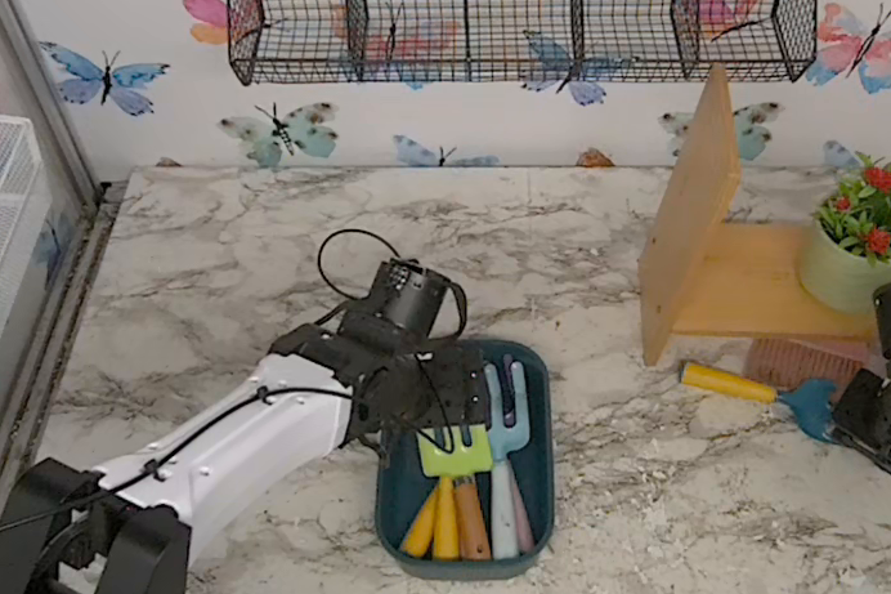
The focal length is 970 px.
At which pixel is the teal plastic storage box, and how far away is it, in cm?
(402, 483), 95.8 cm
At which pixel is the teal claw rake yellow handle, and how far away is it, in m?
(446, 499), 0.920 m
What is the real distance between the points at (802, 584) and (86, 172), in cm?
96.4
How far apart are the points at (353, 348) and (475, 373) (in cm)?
19.6
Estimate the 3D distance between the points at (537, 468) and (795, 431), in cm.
27.8
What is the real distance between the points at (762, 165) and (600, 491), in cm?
51.4
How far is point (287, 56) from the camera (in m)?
0.996
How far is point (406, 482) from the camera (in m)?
0.959
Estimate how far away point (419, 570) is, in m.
0.908
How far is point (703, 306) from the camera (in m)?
1.016
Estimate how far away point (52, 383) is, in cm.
108.0
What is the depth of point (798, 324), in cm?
101.1
